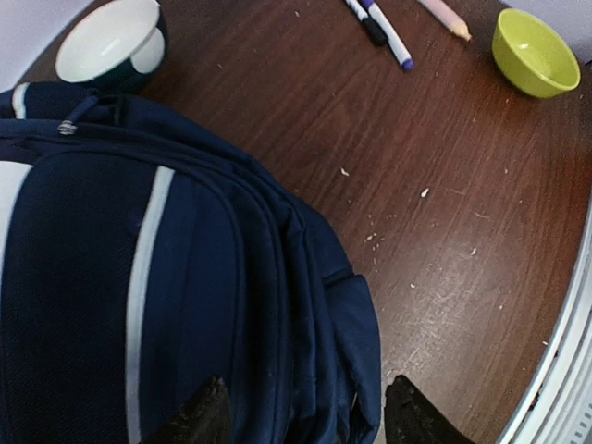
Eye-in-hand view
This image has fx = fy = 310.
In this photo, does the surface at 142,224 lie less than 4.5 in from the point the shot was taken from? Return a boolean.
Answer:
false
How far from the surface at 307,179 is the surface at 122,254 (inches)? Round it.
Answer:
6
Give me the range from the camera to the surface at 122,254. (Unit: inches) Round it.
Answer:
6
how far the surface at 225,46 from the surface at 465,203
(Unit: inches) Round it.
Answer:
11
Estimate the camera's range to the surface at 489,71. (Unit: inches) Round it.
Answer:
11
